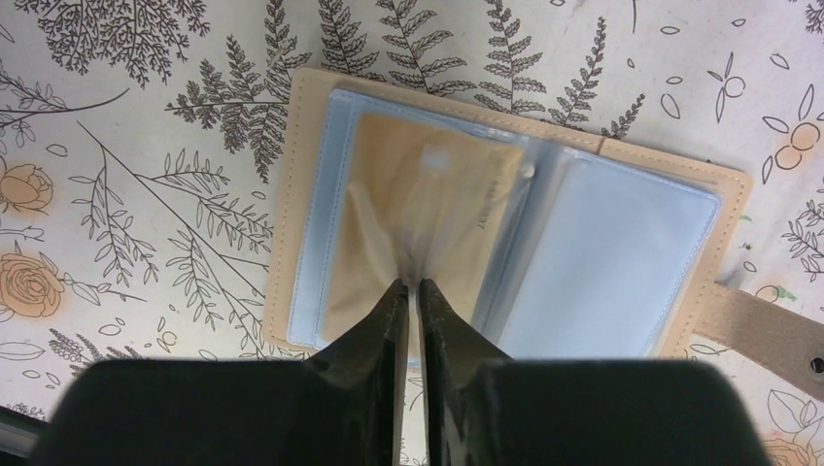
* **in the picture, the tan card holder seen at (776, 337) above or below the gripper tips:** below
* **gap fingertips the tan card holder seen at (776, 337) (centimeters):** 12.4
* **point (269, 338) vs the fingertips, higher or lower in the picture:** lower
